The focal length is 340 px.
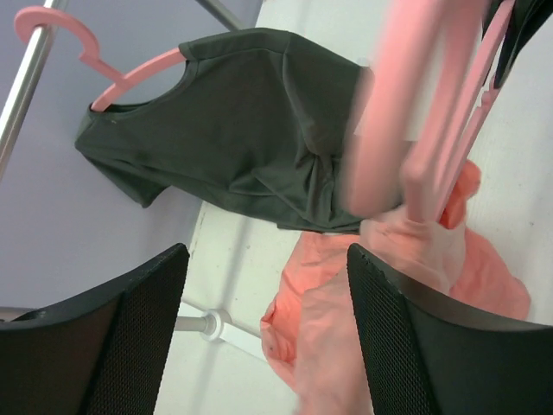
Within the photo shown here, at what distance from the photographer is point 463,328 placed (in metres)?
0.06

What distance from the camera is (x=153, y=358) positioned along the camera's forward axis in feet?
0.36

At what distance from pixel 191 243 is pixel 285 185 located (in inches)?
10.57

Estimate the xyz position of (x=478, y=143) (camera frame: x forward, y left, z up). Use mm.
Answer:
(460, -270, 92)

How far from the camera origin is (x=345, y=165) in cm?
53.9

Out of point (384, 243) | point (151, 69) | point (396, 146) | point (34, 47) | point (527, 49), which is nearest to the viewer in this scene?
point (396, 146)

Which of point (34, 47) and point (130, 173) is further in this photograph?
point (130, 173)

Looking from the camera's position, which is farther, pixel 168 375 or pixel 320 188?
pixel 168 375

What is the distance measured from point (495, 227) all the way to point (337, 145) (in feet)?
0.78

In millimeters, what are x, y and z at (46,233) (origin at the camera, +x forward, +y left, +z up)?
(552, 391, -38)

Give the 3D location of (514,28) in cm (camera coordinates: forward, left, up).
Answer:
(20.3, -14.2, 11.1)

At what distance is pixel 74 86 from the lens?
554 mm

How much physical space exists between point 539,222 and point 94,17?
731mm

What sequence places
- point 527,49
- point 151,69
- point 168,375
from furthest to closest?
point 168,375
point 527,49
point 151,69

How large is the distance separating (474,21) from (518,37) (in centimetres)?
15.6

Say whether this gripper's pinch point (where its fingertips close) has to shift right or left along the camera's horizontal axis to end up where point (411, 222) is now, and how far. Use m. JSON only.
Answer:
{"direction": "right", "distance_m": 0.062}

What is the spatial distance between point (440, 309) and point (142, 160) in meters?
0.59

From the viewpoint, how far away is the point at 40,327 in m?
0.06

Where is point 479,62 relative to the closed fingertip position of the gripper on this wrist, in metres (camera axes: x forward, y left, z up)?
(0.027, -0.112, 0.102)

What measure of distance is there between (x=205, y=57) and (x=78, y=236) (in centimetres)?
40.0

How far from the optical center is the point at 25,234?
1.737ft

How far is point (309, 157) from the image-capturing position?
52.8 centimetres

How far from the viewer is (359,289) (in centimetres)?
12.5

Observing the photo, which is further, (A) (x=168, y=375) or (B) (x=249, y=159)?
(A) (x=168, y=375)

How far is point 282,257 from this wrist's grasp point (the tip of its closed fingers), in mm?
449

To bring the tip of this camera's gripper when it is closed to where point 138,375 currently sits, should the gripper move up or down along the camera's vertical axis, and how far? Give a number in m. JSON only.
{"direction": "down", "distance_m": 0.024}

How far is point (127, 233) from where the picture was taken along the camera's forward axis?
659 mm
